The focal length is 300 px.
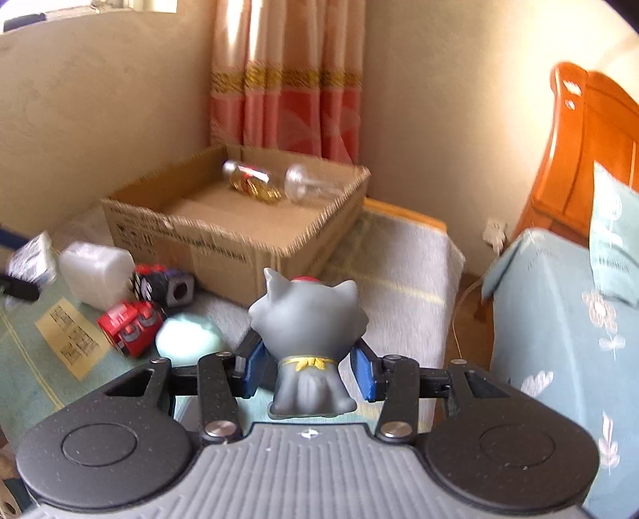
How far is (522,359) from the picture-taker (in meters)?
0.547

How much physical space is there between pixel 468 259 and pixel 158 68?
4.094 ft

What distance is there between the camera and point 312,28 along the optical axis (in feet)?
1.762

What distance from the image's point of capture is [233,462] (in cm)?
4.7

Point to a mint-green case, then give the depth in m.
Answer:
[189,339], 0.217 m

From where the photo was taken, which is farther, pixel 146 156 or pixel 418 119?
pixel 418 119

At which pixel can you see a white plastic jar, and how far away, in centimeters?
(98, 275), 21.5 centimeters

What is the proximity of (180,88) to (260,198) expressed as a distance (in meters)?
0.363

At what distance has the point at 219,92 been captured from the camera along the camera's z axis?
1.790ft

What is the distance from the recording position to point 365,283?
31.8cm

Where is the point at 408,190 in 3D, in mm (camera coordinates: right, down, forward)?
(380, -323, 1082)

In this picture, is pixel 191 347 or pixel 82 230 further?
pixel 82 230

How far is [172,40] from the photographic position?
16.17 inches

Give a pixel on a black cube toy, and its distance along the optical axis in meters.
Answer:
(167, 286), 0.243 meters

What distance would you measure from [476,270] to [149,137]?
125.0cm

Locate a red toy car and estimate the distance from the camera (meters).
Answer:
(127, 325), 0.209 meters

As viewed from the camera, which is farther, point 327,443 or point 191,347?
point 191,347

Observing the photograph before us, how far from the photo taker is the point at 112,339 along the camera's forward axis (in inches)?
8.06

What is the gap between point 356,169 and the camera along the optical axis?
1.309 feet

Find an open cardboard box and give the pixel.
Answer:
(239,236)

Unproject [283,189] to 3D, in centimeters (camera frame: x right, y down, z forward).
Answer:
(-4.2, -13.1, 45.0)

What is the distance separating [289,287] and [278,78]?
0.624 meters

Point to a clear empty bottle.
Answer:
(307,185)
